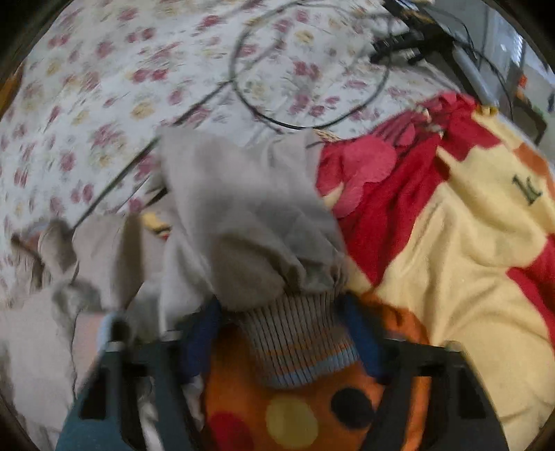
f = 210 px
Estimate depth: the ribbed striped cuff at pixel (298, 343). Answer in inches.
The depth is 4.1 in.
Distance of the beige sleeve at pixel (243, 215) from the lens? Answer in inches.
Approximately 4.3 in.
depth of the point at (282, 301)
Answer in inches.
4.2 in or so.
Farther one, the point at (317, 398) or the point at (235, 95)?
The farther one is the point at (235, 95).
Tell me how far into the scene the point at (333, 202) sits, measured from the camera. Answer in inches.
Roughly 5.8 in.
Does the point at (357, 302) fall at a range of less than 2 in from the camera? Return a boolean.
False
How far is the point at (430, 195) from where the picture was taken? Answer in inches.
The camera is 4.5 in from the point at (430, 195).
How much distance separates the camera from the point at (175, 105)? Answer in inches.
Roughly 7.1 in from the viewpoint.
